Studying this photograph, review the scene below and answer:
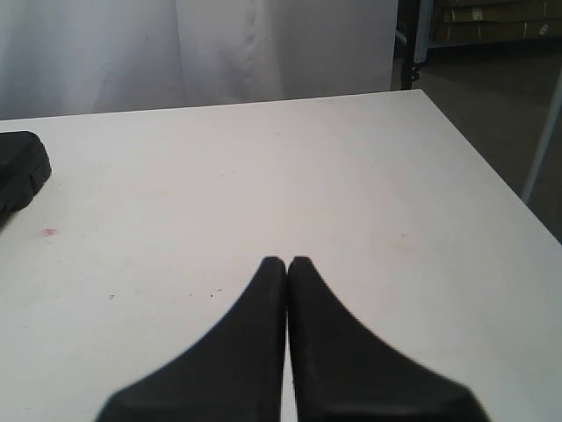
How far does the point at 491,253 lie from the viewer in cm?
37.9

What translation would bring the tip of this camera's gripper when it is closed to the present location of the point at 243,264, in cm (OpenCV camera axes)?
(-3.4, 2.9, 26.3)

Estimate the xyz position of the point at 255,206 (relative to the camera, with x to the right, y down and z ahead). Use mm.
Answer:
(-26, 14, 455)

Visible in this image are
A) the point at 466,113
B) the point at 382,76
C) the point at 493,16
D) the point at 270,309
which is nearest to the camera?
the point at 270,309

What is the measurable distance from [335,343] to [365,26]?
0.86 metres

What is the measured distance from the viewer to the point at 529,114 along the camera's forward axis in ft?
7.71

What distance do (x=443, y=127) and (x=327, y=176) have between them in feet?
0.65

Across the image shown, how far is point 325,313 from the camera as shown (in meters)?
0.09

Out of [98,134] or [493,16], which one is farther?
[493,16]

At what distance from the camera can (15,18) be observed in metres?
0.74

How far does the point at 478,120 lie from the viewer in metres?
2.32

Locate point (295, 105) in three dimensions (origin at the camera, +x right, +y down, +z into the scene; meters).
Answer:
(0.024, -0.137, 0.674)

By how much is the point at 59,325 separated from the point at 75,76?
0.58m

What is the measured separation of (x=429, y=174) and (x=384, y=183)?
5.6 cm

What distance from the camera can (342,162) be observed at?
521 mm

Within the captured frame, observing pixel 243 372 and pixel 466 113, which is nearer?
pixel 243 372

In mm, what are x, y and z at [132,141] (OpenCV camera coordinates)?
(-201, -69, 591)

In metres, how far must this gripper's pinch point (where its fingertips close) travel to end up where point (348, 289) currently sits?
0.24

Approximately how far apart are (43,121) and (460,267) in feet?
2.00

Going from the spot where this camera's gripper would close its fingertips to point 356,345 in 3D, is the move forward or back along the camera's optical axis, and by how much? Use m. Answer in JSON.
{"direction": "back", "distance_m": 0.048}

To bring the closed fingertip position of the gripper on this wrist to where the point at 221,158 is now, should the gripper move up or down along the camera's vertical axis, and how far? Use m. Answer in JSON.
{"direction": "up", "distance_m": 0.077}

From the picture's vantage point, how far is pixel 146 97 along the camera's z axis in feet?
2.63

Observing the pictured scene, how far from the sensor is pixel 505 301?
0.34m

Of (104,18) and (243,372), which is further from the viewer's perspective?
(104,18)

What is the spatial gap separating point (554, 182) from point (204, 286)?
1.83 metres

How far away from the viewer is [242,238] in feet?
1.35

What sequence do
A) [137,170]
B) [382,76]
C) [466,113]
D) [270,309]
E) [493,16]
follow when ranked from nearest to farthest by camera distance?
[270,309] → [137,170] → [382,76] → [466,113] → [493,16]
